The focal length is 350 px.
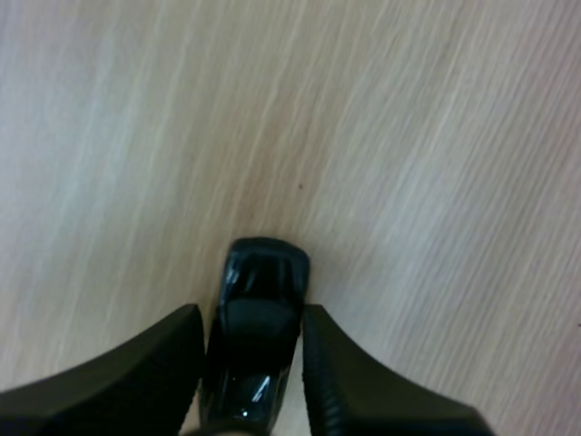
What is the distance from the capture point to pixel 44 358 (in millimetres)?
125

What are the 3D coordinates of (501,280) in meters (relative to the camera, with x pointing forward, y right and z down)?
(0.132, 0.079, 0.022)

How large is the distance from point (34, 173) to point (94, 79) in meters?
0.037

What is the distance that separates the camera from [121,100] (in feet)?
0.370

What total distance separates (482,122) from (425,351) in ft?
0.287

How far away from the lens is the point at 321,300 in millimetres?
129

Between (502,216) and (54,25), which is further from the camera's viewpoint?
(502,216)

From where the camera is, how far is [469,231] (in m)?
0.128

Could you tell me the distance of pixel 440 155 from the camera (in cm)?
12.3

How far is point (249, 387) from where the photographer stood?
0.107 metres

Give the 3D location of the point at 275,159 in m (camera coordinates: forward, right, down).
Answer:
(0.119, -0.006, -0.021)

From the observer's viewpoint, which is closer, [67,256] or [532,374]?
[67,256]

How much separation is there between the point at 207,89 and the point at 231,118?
0.012m

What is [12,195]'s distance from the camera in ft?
0.378

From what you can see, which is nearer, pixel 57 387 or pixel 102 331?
pixel 57 387

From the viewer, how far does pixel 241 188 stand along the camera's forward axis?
12.0cm

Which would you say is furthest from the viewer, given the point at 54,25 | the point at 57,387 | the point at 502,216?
the point at 502,216

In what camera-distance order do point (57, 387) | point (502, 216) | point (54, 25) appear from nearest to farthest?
point (57, 387) < point (54, 25) < point (502, 216)

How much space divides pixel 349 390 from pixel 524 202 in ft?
0.348

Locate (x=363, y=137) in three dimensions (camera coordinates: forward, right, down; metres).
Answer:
(0.120, 0.024, -0.029)

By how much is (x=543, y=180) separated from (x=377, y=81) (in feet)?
0.233

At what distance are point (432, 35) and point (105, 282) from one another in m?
0.139

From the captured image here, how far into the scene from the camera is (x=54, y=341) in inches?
4.90
